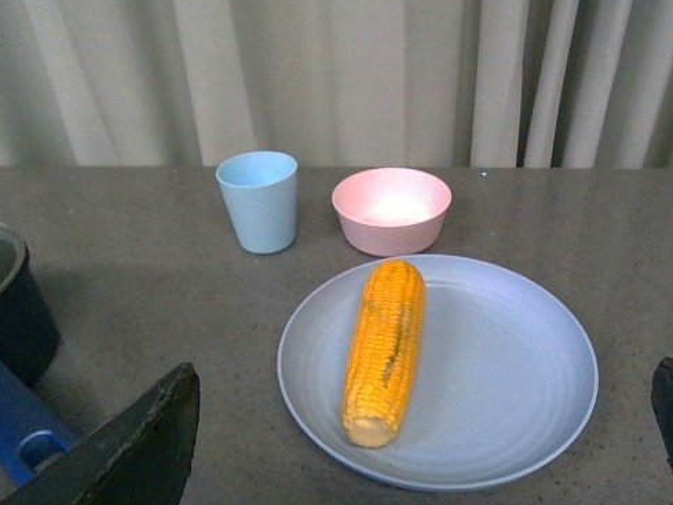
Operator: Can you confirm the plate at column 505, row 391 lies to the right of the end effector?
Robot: Yep.
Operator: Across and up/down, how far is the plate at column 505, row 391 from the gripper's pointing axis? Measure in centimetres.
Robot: In the gripper's frame, pointing the fingers straight at the plate at column 505, row 391 calls for a shift of 8.2cm right and 21.3cm down.
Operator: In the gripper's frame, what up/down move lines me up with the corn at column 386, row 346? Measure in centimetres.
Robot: The up/down move of the end effector in its own frame that lines it up with the corn at column 386, row 346 is 17.0cm down.
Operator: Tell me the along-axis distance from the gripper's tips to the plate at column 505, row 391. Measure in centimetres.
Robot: Along where the gripper points, the separation between its tips and the plate at column 505, row 391 is 21.4cm.
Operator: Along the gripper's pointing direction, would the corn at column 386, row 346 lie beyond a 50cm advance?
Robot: Nope.
